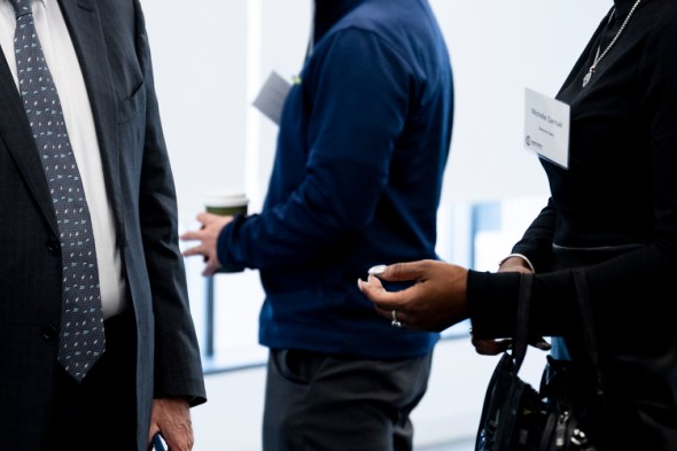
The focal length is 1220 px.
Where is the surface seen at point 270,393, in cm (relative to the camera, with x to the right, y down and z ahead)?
(-14, 34, 253)

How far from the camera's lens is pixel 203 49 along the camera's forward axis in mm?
4148

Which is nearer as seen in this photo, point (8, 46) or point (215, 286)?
point (8, 46)

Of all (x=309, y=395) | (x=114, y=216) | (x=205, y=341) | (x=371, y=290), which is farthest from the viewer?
(x=205, y=341)

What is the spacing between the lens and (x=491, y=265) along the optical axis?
17.3 feet

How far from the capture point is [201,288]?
445 cm

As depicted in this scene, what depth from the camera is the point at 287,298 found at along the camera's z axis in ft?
8.11

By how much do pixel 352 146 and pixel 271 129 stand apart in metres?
2.04

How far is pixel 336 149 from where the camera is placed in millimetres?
2336

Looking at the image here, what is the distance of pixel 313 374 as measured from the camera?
2436 millimetres

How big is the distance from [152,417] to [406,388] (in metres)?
0.75

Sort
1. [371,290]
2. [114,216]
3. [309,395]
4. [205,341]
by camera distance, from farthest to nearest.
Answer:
1. [205,341]
2. [309,395]
3. [114,216]
4. [371,290]

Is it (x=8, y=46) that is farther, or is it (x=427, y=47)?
(x=427, y=47)

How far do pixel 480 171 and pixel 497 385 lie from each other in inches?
138

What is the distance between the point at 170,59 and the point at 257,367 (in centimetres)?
119

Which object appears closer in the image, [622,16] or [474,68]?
[622,16]

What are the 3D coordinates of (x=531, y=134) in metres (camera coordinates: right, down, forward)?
(0.25, -0.12, 1.55)

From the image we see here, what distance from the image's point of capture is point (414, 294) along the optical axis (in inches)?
57.6

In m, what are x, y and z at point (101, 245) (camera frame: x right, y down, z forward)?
(-0.34, 0.03, 1.74)

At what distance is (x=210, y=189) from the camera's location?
4.23m

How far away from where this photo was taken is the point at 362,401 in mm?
2430

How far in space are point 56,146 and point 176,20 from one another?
2466mm

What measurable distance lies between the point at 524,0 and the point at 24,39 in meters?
3.64
